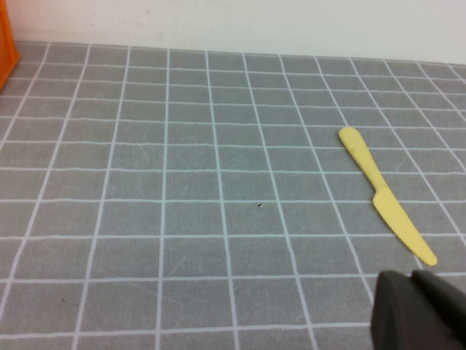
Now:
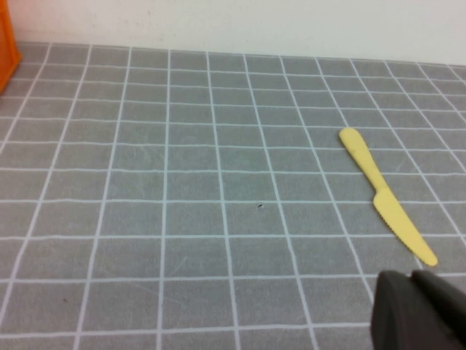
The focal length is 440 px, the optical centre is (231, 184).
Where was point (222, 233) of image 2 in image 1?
[221, 233]
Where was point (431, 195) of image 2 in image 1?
[431, 194]
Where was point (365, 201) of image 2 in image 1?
[365, 201]
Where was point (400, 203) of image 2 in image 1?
[400, 202]
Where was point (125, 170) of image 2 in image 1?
[124, 170]
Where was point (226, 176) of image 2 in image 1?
[225, 176]
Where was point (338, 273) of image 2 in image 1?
[337, 272]
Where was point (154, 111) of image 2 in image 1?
[153, 111]
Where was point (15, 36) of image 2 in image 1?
[14, 35]
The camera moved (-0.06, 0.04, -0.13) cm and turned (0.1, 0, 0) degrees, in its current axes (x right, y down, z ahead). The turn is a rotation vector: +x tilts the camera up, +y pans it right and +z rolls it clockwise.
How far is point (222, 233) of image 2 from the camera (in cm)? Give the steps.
Same point in image 1: (221, 233)
Lens distortion: small
With the camera's turn undone = (221, 233) rotated by (-0.1, 0, 0) degrees = (221, 234)
Shift in x = 221 - 222 = -1 px, too small to triangulate
Depth by eye ≈ 36.9 cm
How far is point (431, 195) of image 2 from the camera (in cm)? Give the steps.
Same point in image 1: (431, 194)
Lens distortion: small
With the camera's turn undone = (431, 194) rotated by (-0.1, 0, 0) degrees = (431, 195)
Shift in x = 431 - 431 = 0 px, too small to triangulate
Depth by eye ≈ 44.0 cm
